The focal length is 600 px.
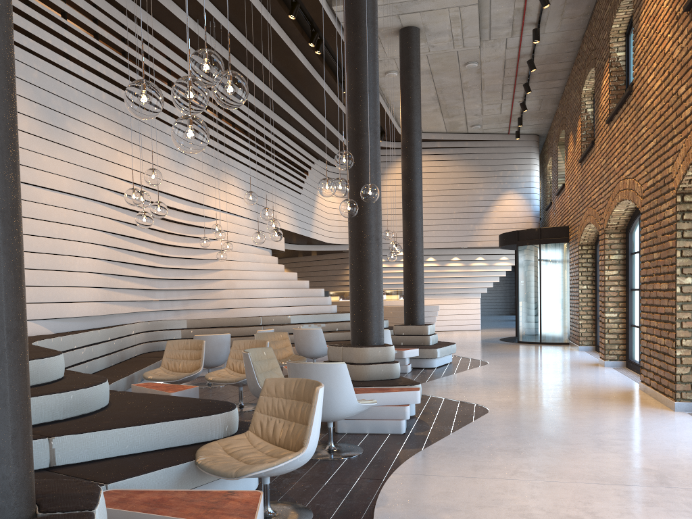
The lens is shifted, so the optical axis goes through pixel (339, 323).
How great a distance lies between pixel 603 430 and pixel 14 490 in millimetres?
5044

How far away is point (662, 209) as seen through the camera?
6.45 m

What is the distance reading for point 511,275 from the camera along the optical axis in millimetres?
34649

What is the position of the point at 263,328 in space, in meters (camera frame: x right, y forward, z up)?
(-1.44, 11.30, -0.08)

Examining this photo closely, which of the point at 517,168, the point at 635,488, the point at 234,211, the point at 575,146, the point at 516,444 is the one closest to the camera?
the point at 635,488

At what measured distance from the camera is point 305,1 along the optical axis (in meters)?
9.45

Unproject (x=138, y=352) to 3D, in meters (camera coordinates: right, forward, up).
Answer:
(-3.23, 9.59, -0.46)

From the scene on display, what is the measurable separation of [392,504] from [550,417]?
2980 mm

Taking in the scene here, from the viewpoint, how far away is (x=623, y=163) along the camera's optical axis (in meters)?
8.28

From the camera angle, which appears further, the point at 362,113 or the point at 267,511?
the point at 362,113

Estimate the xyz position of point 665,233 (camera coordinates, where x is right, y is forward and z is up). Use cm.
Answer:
(351, 641, 97)

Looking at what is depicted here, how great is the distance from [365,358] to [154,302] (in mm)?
5225

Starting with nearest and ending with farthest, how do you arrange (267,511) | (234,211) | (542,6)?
(267,511) < (542,6) < (234,211)

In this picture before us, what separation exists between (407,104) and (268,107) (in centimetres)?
371

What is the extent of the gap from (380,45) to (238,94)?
971 centimetres

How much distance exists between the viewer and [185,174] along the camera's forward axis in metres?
9.58

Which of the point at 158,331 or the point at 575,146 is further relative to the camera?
the point at 575,146

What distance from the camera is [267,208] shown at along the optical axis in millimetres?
7582

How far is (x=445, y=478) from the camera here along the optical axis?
159 inches

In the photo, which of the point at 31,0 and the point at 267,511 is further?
the point at 31,0

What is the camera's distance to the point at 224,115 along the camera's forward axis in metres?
11.2

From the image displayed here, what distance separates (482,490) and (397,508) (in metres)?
0.63

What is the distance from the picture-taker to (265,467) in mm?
3031
